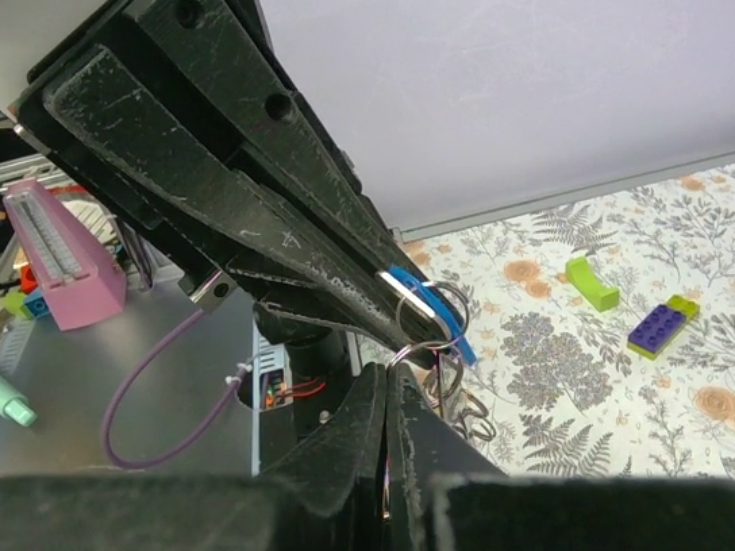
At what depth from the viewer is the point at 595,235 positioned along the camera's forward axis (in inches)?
30.74

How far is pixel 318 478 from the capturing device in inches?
2.95

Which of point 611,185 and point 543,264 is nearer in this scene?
point 543,264

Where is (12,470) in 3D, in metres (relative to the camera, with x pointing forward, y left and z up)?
(0.665, 0.403, -0.222)

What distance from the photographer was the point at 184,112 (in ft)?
0.542

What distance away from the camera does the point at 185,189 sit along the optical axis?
0.530ft

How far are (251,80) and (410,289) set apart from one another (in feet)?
0.235

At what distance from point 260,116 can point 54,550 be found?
0.146 metres

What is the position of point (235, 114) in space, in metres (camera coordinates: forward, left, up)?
(0.163, 0.036, 0.044)

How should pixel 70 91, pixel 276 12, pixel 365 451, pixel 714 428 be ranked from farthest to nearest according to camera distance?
pixel 276 12, pixel 714 428, pixel 70 91, pixel 365 451

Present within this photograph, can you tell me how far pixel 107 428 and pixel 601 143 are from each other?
811 millimetres

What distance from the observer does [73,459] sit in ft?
2.167

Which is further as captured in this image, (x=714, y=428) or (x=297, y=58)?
(x=297, y=58)

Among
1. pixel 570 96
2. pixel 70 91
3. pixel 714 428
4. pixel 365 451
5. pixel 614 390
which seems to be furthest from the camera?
pixel 570 96

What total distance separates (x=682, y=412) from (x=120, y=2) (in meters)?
0.581

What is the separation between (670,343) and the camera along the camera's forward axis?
618 mm

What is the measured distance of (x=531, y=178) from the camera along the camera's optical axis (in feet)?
3.081

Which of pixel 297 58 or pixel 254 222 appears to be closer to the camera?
pixel 254 222

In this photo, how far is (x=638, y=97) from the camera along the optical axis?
2.866ft

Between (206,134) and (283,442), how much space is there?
1.655 ft

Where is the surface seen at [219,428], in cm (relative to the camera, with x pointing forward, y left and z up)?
(65.2, 16.5, -17.2)

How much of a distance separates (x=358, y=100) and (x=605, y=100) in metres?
0.373

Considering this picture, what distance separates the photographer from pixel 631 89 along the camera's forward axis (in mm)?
864
